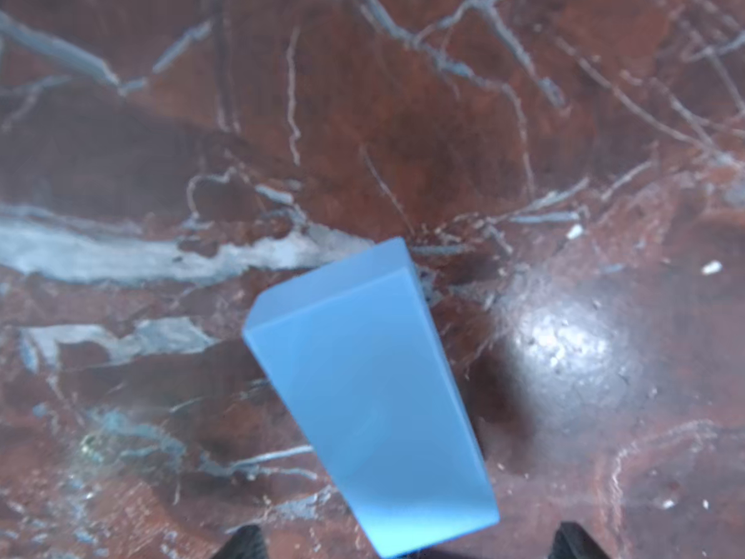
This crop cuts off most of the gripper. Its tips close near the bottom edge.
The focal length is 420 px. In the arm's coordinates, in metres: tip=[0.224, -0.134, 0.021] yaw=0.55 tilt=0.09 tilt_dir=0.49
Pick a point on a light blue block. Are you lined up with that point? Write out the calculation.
Light blue block: at (339, 334)
Where the gripper would land: (410, 546)
Gap right in the picture ≈ -0.011 m
Gap up in the picture ≈ 0.054 m
Picture right, in the arm's axes = (cos(yaw), sin(yaw)) = (cos(0.55), sin(0.55)) = (0.853, 0.523)
Picture up, in the arm's axes = (-sin(yaw), cos(yaw)) = (-0.523, 0.853)
Move = gap right · picture right + gap up · picture up = -0.011 · (0.853, 0.523) + 0.054 · (-0.523, 0.853) = (-0.038, 0.040) m
Target = tip + move = (0.224, -0.134) + (-0.038, 0.040) = (0.186, -0.094) m
Length of the move = √((-0.038)² + 0.040²) = 0.055 m
Lined up (within 0.02 m)? 0.055 ≥ 0.02, so no
